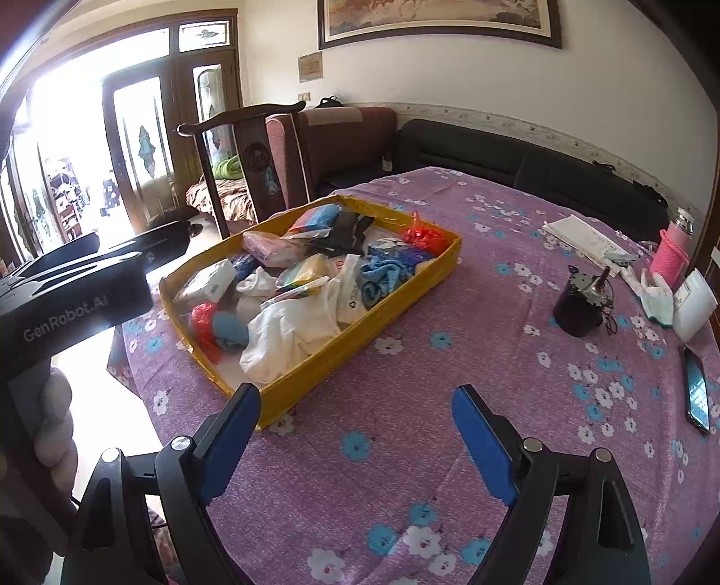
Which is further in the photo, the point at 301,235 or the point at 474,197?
the point at 474,197

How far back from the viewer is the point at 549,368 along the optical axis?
0.728ft

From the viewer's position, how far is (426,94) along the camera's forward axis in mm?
1436

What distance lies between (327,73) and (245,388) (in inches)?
104.96

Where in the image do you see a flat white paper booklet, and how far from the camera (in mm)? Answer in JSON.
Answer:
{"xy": [580, 236], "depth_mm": 429}

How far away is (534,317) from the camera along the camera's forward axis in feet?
0.90

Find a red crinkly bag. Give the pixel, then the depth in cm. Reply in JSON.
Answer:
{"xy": [423, 234], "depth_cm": 33.3}

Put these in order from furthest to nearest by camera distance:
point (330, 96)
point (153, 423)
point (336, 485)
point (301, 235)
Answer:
point (330, 96) > point (301, 235) > point (153, 423) > point (336, 485)

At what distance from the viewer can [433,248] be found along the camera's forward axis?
0.32 m

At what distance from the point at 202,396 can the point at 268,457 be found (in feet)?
0.27

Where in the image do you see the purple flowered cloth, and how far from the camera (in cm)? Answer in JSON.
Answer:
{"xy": [450, 368], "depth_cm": 23.1}

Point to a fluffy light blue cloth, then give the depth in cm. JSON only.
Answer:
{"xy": [383, 269], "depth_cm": 27.1}

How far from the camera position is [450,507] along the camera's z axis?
14.3cm

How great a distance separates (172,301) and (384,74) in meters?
2.18

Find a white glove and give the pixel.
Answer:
(654, 293)

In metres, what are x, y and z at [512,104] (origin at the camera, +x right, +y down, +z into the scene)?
(0.963, -1.262, 1.129)

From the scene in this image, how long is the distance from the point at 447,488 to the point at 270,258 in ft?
0.95

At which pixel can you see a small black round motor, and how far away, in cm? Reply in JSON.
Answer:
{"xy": [578, 306], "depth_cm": 23.3}

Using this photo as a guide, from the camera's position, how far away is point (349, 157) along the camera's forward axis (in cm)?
149.8

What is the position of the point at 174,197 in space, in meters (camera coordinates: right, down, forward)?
(-1.986, -1.245, 2.375)

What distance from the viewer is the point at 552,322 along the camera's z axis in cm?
26.7

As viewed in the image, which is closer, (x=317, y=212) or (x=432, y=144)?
(x=317, y=212)

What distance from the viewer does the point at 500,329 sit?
263 millimetres
